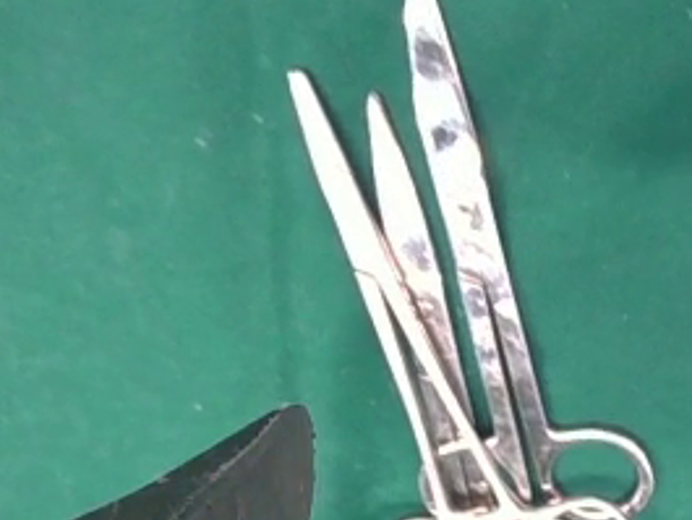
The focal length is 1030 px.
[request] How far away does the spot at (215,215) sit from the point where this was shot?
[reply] 9.1 in
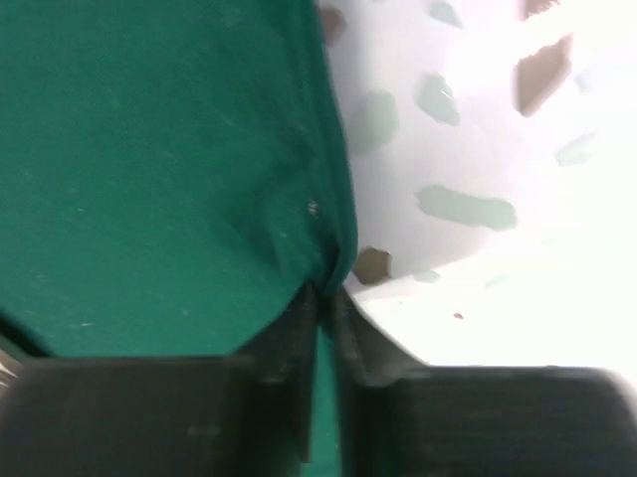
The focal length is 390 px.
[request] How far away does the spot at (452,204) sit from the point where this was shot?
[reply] 4.6 in
